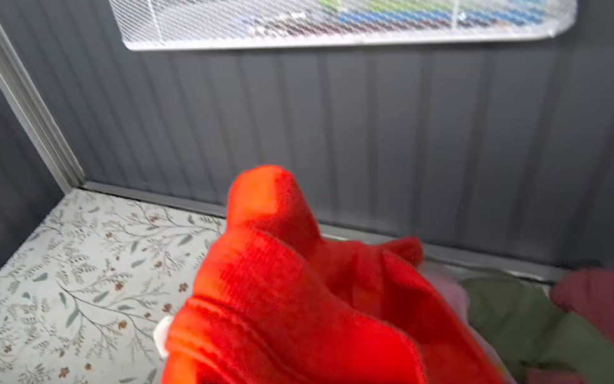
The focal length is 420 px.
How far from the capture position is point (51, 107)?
30.34 inches

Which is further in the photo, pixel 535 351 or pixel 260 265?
pixel 535 351

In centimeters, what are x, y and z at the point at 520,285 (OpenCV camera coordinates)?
(23.6, 10.3, 57.1)

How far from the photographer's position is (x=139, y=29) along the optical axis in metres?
0.42

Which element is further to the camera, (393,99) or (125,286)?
(125,286)

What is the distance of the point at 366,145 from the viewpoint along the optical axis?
0.60 m

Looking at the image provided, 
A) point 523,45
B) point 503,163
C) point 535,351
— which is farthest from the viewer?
point 503,163

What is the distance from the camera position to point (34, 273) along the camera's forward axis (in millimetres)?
691

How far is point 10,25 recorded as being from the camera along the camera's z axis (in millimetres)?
651

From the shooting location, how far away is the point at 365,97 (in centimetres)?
55.7

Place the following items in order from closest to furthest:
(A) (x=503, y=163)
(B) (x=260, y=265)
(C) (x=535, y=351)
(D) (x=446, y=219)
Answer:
(B) (x=260, y=265)
(C) (x=535, y=351)
(A) (x=503, y=163)
(D) (x=446, y=219)

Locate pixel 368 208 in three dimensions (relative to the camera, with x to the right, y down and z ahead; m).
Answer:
(0.082, 0.025, 0.682)

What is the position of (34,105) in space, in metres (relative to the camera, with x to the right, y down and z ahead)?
(-0.550, -0.168, 0.758)

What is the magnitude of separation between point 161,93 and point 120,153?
21.2 centimetres

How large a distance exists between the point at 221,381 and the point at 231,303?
14 mm

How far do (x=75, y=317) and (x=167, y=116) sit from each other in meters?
0.35

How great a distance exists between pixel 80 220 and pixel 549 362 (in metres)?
0.75

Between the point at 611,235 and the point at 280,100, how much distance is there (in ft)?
1.34

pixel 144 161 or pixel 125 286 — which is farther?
pixel 144 161

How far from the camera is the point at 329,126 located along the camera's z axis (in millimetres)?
601

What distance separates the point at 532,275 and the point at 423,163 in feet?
0.63

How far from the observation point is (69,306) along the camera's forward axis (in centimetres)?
63.1

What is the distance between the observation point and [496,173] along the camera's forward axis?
1.891ft
